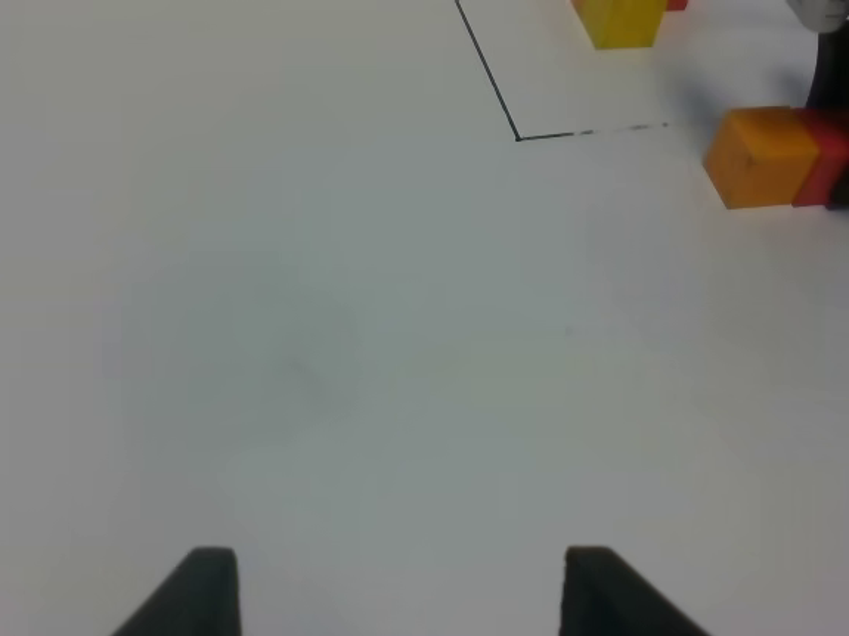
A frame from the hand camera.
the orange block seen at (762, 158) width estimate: 62 mm
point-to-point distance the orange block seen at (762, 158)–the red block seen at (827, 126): 48 mm
